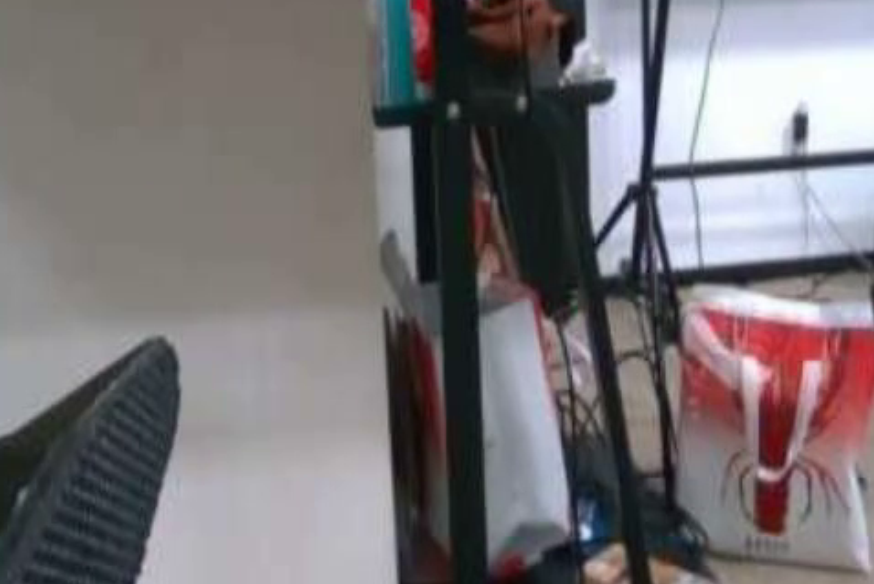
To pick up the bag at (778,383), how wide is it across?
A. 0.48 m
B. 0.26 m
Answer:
B
